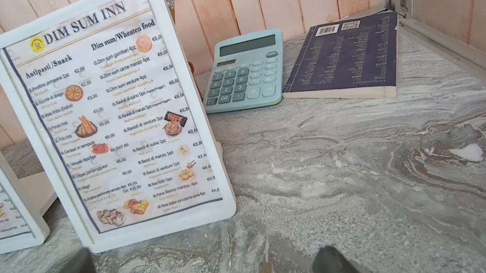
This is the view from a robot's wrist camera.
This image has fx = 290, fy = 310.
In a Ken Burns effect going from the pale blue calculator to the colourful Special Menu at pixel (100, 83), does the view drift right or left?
left
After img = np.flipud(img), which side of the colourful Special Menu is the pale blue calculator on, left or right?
right
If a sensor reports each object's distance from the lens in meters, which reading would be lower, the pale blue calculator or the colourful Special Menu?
the colourful Special Menu
